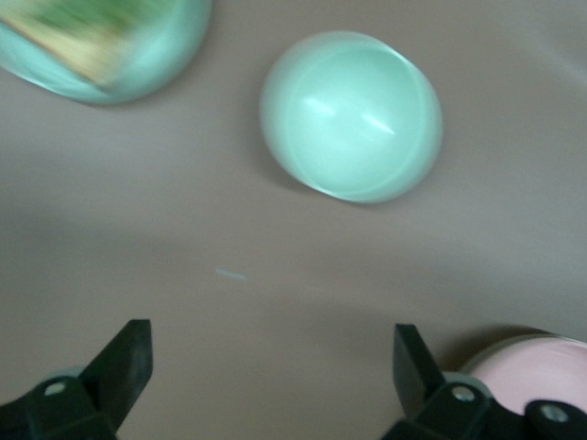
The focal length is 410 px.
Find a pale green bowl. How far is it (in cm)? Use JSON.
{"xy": [351, 120], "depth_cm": 38.6}
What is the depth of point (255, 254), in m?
0.39
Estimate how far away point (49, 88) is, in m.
0.37
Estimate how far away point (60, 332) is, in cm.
38.0
